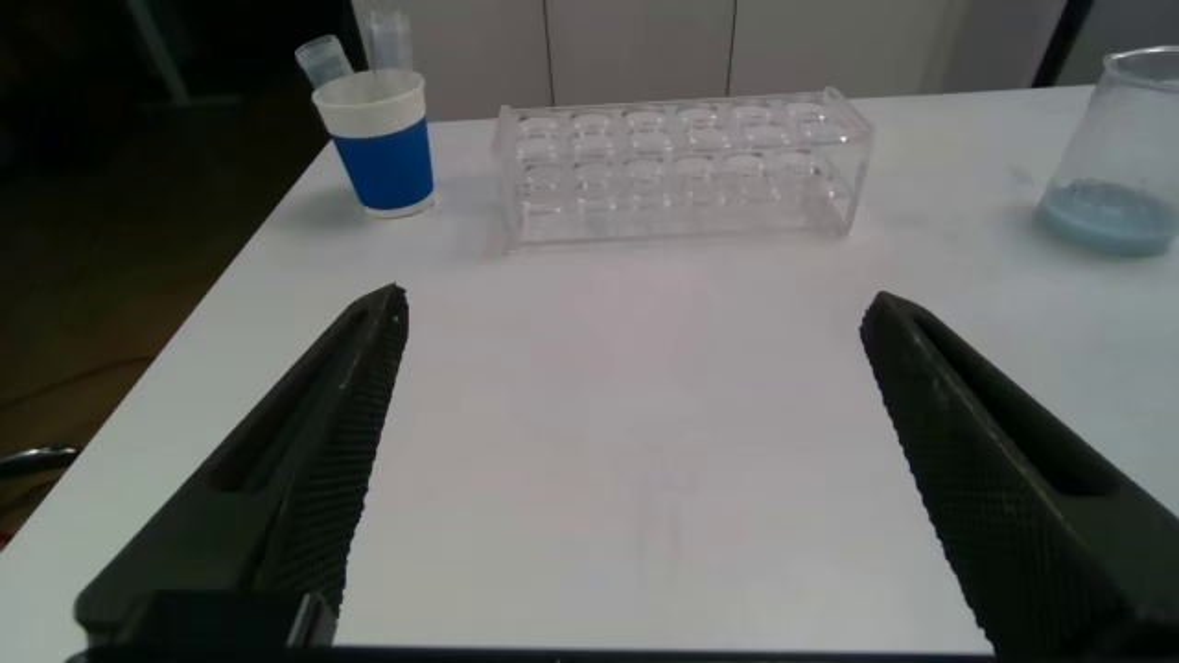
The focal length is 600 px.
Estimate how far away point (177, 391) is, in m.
0.331
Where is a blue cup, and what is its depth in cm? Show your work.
Position in the image: (371, 104)
Endpoints: (366, 72), (381, 216)
Size in pixels = √((381 − 366)² + (216 − 72)²) = 145 px
Real size ≈ 10.5 cm
Depth = focal length × real size ÷ size in pixels = 600 × 10.5 ÷ 145 = 43.4 cm
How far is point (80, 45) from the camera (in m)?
2.704
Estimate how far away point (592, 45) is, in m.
1.300
